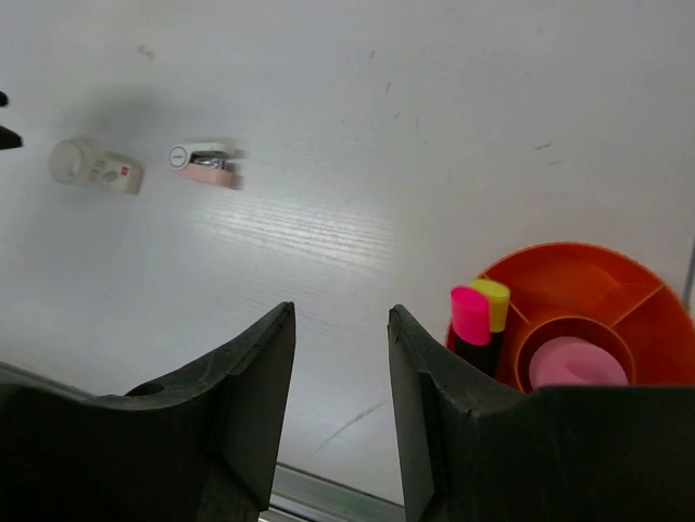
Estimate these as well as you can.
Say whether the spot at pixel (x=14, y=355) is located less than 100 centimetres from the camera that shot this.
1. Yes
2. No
1. Yes
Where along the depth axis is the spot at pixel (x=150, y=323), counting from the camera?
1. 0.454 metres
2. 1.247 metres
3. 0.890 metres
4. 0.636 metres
1. 0.454 metres
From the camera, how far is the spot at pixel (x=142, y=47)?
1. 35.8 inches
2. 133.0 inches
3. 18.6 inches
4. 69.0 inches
3. 18.6 inches
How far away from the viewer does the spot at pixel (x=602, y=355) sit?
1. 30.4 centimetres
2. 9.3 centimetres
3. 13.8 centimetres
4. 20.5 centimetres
4. 20.5 centimetres
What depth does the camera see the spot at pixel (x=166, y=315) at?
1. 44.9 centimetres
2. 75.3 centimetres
1. 44.9 centimetres
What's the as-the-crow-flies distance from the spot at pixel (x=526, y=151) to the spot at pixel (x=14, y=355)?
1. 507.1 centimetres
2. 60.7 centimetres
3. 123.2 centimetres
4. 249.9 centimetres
2. 60.7 centimetres
